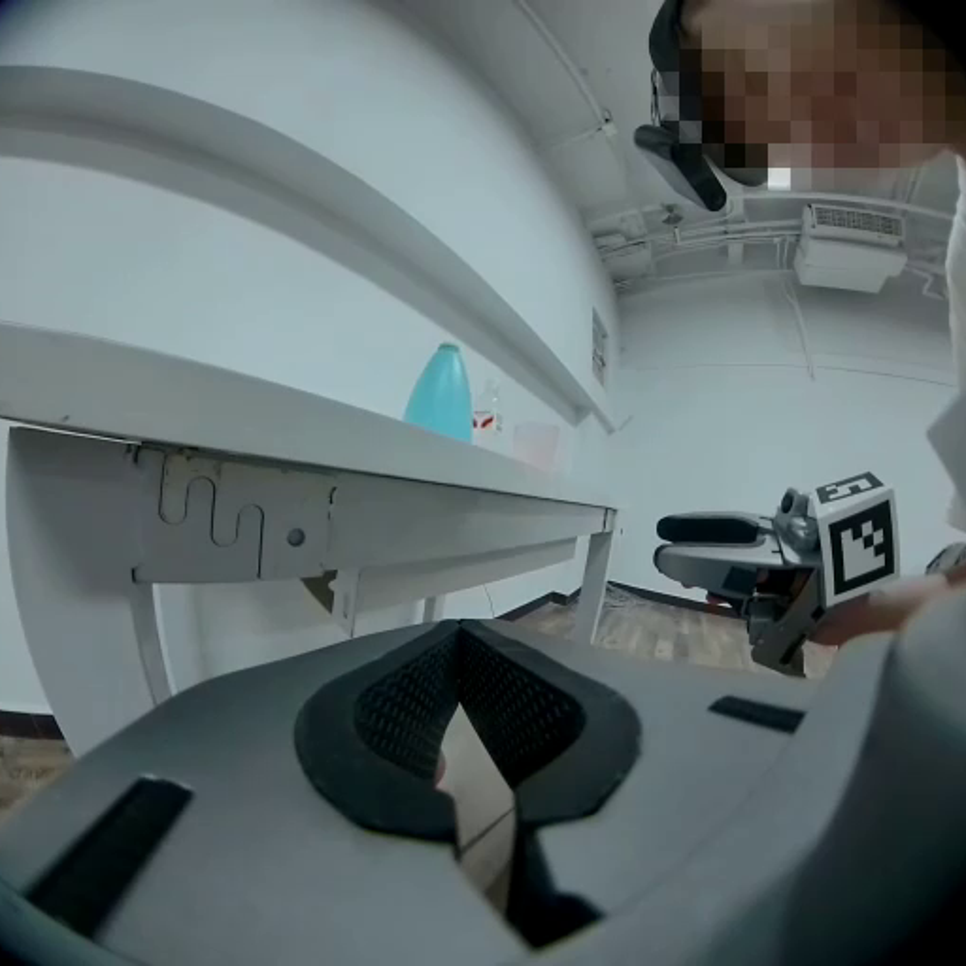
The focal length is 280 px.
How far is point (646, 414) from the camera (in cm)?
227.0
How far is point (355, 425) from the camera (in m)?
0.102
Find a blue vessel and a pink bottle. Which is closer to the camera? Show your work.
Blue vessel: at (438, 393), depth ≈ 29.5 cm
Pink bottle: at (534, 448), depth ≈ 46.9 cm
Comparison: 29.5 < 46.9
Closer to the camera: blue vessel
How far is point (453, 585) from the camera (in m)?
0.298
